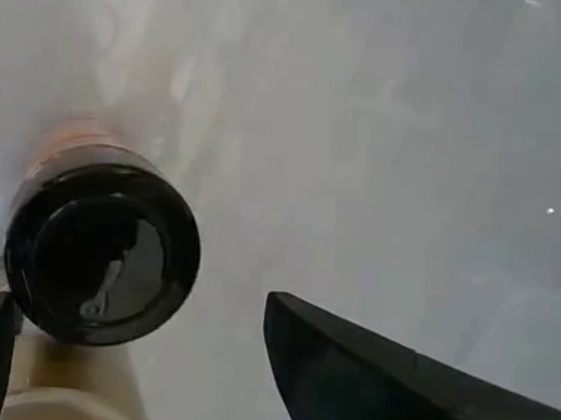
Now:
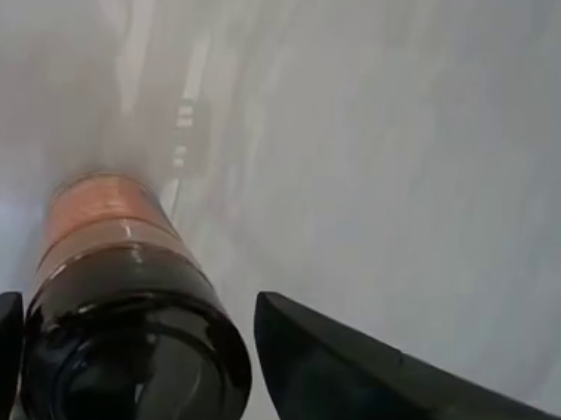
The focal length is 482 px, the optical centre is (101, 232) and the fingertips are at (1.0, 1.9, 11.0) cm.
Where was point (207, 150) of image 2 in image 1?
[183, 145]
